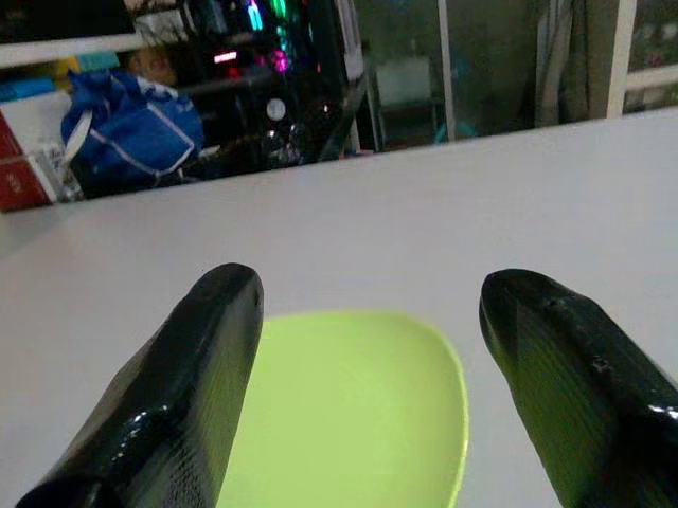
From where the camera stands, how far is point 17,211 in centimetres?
93.4

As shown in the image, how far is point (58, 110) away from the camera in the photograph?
0.93m

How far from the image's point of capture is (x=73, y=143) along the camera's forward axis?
868 mm

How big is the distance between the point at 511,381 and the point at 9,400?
1.324ft

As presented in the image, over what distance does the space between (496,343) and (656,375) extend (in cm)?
3.7

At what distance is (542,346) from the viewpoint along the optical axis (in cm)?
7.4

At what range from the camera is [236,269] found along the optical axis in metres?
0.09

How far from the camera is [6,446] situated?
0.974 feet

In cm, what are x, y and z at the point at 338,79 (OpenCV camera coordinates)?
(-1.1, -45.1, 114.0)

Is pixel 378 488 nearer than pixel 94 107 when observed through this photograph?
Yes

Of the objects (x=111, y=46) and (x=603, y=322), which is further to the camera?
(x=111, y=46)

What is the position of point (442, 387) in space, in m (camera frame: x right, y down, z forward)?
(0.056, 0.079, 0.242)

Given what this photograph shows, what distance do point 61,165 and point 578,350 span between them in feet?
3.50

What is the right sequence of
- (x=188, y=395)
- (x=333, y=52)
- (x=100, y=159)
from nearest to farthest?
(x=188, y=395), (x=100, y=159), (x=333, y=52)

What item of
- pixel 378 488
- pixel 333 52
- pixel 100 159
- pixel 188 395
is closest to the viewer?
pixel 188 395

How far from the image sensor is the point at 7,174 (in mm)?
884

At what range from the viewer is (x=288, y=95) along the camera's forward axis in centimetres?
102.1

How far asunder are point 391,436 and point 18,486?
0.768 ft

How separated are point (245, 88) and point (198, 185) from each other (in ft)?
1.20

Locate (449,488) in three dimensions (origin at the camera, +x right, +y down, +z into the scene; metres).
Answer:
(0.048, 0.108, 0.192)

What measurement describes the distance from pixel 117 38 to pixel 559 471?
50.30 inches

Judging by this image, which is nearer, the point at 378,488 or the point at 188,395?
the point at 188,395

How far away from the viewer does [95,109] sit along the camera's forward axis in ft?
2.92
